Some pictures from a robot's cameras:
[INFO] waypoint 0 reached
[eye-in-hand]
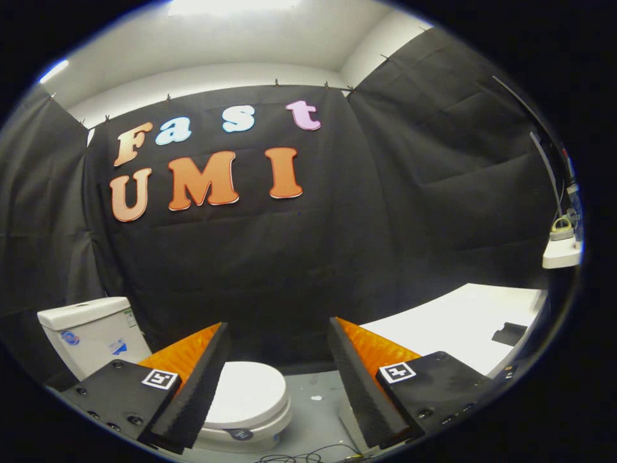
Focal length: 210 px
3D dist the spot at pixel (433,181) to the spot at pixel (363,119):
0.73 m
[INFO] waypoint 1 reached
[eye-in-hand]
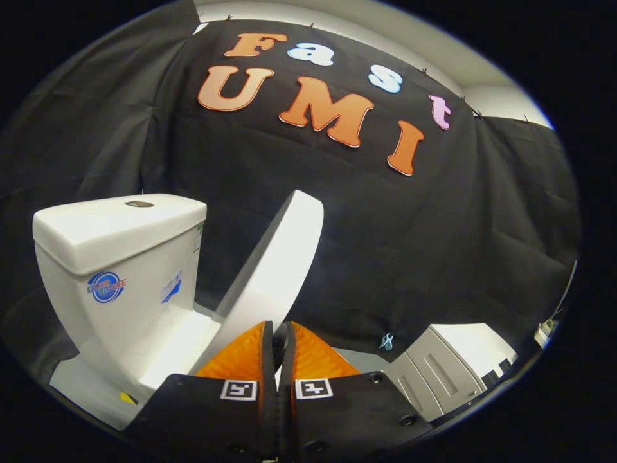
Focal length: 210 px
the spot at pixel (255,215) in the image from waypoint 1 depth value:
0.98 m
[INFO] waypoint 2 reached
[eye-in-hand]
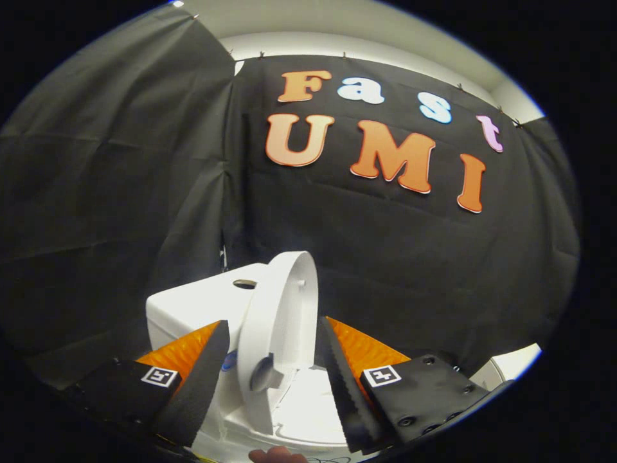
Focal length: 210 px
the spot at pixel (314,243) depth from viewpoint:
1.07 m
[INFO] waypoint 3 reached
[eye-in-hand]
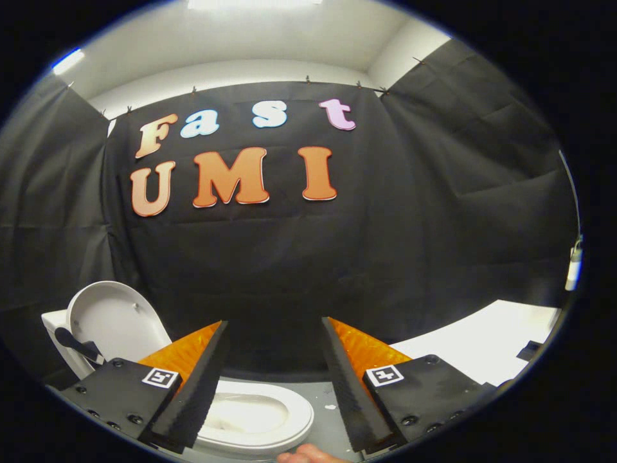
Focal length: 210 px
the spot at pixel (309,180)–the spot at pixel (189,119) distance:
0.98 m
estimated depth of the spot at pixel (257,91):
1.14 m
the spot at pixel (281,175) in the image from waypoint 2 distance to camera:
1.10 m
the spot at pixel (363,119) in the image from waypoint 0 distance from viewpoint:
1.30 m
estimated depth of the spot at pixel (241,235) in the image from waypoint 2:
1.18 m
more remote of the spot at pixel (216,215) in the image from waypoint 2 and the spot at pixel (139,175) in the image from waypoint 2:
the spot at pixel (216,215) in the image from waypoint 2
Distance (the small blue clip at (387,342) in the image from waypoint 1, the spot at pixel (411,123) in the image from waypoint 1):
1.63 m
